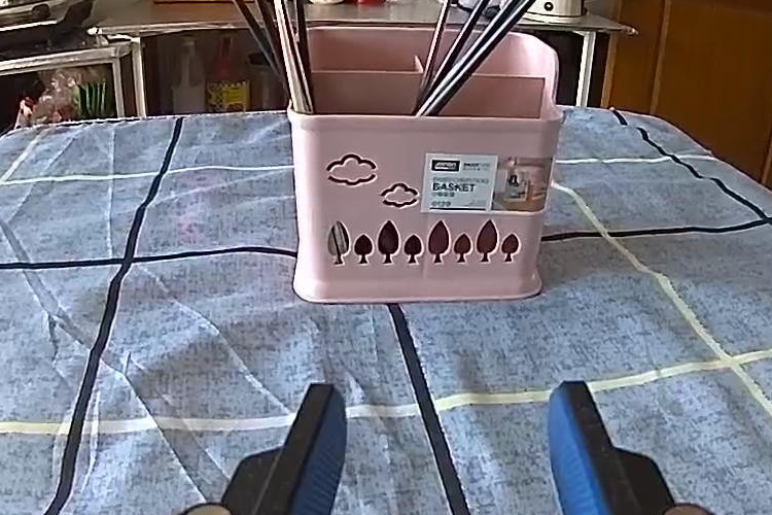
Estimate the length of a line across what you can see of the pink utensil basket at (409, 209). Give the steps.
True size ≈ 13.8 cm
Edges: (293, 164), (552, 164)
Size in pixels = 552 − 293 = 259 px
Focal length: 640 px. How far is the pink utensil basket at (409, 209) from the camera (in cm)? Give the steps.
Depth = focal length × true size / size in pixels = 640 × 13.8 / 259 = 34.1 cm
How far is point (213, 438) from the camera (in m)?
0.249
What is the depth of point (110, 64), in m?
1.167
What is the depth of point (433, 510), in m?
0.229
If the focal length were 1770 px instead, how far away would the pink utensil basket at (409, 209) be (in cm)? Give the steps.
Depth = focal length × true size / size in pixels = 1770 × 13.8 / 259 = 94.3 cm
